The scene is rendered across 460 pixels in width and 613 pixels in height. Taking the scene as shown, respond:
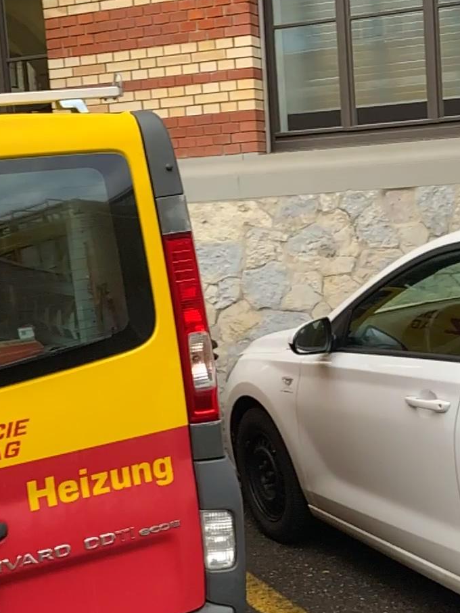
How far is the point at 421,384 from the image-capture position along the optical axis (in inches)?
143

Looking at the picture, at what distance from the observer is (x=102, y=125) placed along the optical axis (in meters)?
3.02

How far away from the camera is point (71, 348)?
9.58ft

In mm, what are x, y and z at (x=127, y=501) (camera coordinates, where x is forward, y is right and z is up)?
(3017, -285, -539)

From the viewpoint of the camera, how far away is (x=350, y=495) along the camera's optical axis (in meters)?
4.19

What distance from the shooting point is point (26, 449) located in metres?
2.90

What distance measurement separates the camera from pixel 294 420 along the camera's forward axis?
442 cm

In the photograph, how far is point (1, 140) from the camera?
9.47 ft

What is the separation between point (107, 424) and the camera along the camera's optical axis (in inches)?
117

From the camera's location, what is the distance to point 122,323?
2992 millimetres
